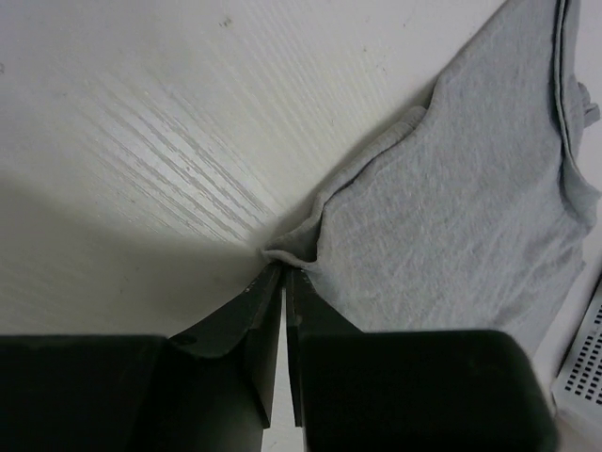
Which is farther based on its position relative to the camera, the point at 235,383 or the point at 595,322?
the point at 595,322

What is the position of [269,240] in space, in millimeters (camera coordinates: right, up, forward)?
(-10, -4, 147)

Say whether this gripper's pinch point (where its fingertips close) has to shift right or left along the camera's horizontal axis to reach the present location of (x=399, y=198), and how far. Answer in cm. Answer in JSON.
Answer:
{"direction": "right", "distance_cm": 6.1}

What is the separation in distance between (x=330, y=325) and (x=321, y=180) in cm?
8.5

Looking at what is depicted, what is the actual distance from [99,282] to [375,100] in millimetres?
134

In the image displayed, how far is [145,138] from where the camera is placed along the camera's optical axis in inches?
4.25

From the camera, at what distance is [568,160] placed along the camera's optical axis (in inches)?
13.31

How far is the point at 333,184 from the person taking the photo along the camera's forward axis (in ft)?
0.527

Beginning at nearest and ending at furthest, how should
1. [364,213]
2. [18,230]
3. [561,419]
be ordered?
1. [18,230]
2. [364,213]
3. [561,419]

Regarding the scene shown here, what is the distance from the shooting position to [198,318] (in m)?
0.135

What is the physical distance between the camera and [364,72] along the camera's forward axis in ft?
0.518

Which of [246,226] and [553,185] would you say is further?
[553,185]

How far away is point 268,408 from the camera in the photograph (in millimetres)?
112

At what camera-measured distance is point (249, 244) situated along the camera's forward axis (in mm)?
142

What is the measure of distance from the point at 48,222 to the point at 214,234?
0.051 m

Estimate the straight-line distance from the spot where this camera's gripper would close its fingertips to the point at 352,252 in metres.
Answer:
0.047

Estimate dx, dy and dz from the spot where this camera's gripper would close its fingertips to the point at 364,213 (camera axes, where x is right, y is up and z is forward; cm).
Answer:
(3.9, 2.5, 3.1)

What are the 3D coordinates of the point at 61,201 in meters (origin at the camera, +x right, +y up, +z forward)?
(-0.063, 0.008, 0.098)

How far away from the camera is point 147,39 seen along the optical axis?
0.334 ft

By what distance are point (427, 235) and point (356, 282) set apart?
0.067m

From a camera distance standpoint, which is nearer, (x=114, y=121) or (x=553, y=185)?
(x=114, y=121)

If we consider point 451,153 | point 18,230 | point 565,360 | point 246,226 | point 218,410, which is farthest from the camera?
point 565,360

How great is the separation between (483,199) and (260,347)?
231 millimetres

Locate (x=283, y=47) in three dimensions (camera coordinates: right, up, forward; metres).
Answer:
(-0.004, 0.065, 0.130)

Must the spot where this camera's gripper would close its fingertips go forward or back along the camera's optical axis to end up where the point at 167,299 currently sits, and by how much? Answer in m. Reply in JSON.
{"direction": "back", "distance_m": 0.024}

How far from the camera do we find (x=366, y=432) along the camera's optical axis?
29 mm

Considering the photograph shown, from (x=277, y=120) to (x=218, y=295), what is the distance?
0.226 feet
